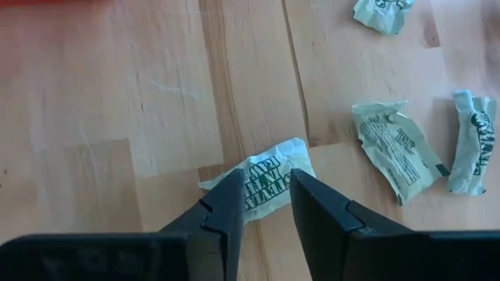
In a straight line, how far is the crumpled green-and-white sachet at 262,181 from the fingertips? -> ~0.4 in
